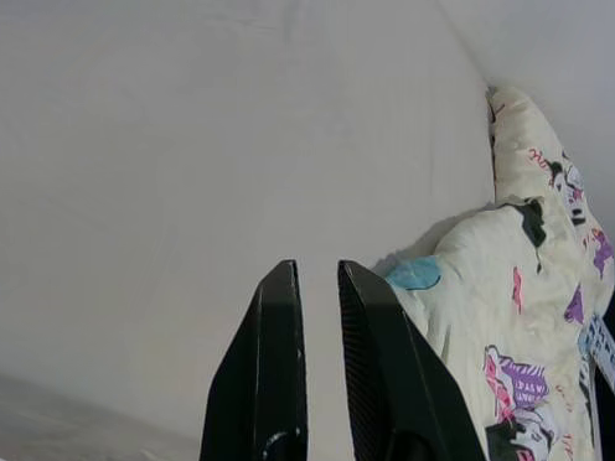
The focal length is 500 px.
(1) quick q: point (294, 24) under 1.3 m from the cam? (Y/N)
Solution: Y.
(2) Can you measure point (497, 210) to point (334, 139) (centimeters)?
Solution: Approx. 37.8 cm.
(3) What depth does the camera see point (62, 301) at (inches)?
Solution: Approx. 11.3 in.
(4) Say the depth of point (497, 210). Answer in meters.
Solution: Approx. 0.801 m.
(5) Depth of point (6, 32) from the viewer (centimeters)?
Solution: Approx. 30.1 cm.
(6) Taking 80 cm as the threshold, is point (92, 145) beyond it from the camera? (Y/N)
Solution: N.
